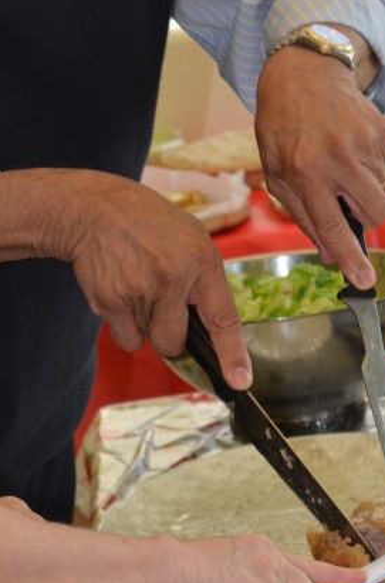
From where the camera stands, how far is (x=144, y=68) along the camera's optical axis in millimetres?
1934

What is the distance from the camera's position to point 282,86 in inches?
63.8

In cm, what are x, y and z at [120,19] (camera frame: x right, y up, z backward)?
(-9, 33, -189)

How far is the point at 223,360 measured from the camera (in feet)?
4.60

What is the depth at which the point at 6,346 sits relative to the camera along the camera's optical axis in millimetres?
1799

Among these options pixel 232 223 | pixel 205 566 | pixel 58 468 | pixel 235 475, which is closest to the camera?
pixel 205 566

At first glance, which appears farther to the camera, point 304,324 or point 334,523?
point 304,324

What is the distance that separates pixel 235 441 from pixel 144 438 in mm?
161

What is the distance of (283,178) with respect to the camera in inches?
61.6

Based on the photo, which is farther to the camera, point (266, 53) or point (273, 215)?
point (273, 215)

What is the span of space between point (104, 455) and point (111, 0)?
0.63 m

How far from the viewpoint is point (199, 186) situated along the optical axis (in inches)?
144

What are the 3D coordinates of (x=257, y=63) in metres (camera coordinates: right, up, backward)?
(0.08, 0.29, -1.94)

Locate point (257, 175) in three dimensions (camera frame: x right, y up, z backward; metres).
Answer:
(0.17, 0.29, -3.90)

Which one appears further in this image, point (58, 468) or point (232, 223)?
point (232, 223)

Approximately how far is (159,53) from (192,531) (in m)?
0.66

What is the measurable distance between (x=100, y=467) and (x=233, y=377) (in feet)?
2.42

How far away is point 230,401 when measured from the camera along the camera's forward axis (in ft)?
4.50

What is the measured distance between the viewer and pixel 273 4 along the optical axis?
5.89ft

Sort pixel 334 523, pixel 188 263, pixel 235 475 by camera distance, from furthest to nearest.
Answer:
pixel 235 475
pixel 188 263
pixel 334 523

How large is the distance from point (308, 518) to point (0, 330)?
429 mm

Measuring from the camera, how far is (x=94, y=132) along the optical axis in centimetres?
188

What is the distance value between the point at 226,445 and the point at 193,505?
37 cm
